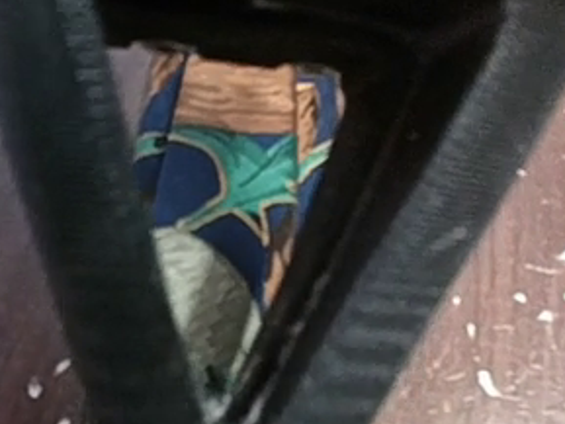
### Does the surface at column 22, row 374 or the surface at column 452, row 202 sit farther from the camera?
the surface at column 22, row 374

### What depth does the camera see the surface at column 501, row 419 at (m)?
0.122m

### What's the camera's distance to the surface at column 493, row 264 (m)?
0.151m

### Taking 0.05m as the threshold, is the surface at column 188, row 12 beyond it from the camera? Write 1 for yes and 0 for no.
1

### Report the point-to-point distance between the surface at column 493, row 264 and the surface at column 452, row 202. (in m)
0.099m

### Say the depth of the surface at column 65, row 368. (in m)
0.123m

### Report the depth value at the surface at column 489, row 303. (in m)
0.143m

